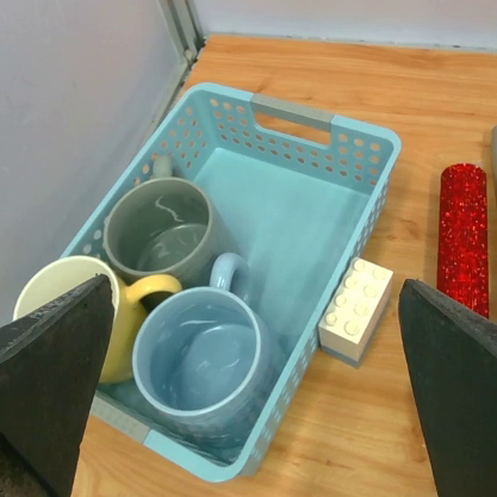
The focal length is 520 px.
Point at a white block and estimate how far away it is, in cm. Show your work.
Pixel: (354, 309)
Endpoints: (333, 299), (378, 321)
Span in pixels = √((378 − 333)² + (321 − 299)²) = 50 px
Physical span ≈ 3.7 cm
Distance from the camera = focal length × physical span ÷ span in pixels = 520 × 3.7 ÷ 50 = 38.5 cm
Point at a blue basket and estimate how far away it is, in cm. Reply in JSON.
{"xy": [294, 190], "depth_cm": 50.8}
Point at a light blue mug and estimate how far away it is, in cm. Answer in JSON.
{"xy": [207, 359], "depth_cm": 43.0}
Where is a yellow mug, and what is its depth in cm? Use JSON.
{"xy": [67, 272], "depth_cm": 38.5}
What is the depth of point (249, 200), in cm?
51.1
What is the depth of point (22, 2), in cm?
43.2
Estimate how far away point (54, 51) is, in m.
0.477
